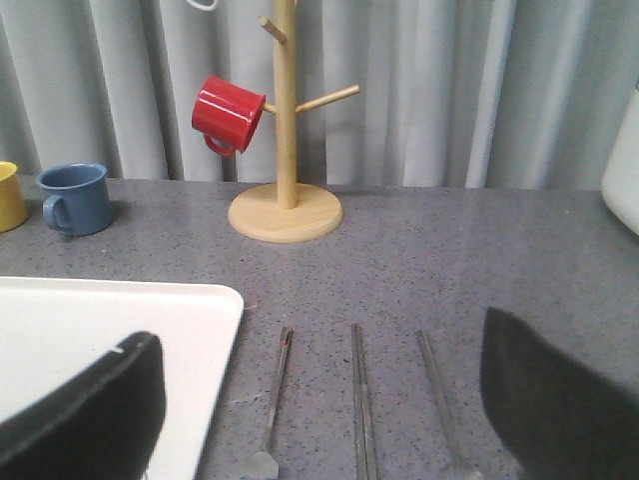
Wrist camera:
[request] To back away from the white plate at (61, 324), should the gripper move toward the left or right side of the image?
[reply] Right.
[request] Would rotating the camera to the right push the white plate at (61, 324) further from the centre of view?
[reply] Yes.
